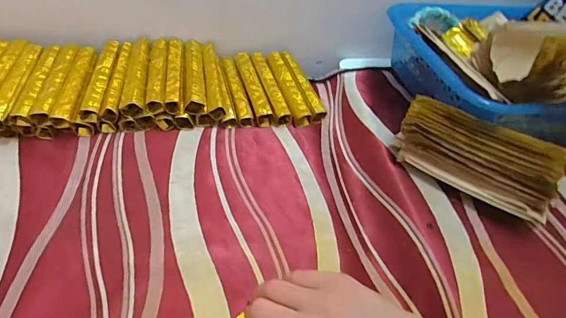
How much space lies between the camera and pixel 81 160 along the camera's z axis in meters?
0.390

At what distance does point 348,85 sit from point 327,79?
0.124 ft

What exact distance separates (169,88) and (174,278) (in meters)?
0.218

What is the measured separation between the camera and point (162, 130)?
0.426 metres

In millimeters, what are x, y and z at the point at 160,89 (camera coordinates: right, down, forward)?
(-141, -80, 417)

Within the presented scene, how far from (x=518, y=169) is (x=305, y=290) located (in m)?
0.241

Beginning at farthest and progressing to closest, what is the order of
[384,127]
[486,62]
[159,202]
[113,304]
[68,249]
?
[384,127] > [486,62] > [159,202] > [68,249] > [113,304]

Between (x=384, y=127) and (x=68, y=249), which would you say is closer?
(x=68, y=249)

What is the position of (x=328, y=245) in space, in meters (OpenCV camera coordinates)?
(0.043, 0.081, 0.340)

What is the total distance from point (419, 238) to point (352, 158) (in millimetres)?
124

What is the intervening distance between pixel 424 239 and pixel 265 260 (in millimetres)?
152

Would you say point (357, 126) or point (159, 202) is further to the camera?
point (357, 126)

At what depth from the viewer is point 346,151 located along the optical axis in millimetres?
442

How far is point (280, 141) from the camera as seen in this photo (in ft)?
1.423

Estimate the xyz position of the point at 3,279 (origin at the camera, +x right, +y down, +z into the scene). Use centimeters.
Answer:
(-22.9, 9.9, 29.7)

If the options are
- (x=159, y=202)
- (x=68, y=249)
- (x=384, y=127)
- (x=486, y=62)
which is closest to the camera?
(x=68, y=249)

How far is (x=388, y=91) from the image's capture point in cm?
50.1

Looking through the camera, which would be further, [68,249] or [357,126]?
[357,126]

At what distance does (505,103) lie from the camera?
370 mm

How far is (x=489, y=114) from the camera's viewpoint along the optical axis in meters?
0.373

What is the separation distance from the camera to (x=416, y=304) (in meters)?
0.320

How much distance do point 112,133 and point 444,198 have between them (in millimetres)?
374

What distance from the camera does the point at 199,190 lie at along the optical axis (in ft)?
1.227
